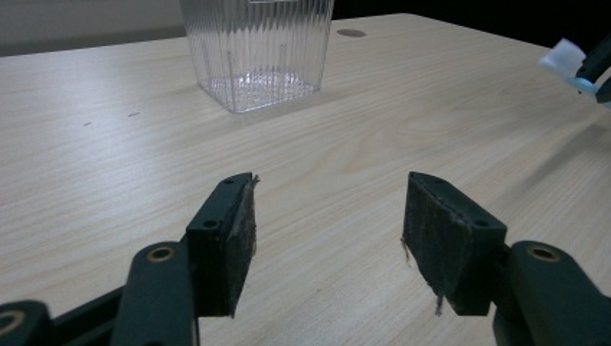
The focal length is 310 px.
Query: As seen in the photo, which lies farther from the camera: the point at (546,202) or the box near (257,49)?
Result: box near (257,49)
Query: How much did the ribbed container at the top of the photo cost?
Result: The photo doesn't show what the container cost, so I can't tell.
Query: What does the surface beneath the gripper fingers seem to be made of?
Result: It seems to be made of pale wood or a wood-look laminate.
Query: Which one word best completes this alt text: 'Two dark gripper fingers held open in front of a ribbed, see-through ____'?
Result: Container
